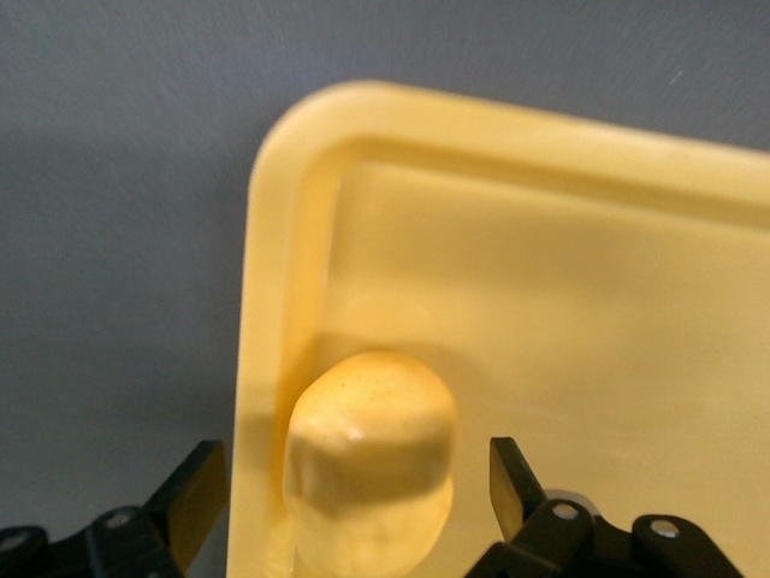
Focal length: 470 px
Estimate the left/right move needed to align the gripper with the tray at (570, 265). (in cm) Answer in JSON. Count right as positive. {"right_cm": 8.0}
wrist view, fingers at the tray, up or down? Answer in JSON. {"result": "up"}
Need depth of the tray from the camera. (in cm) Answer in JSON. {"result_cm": 17.8}
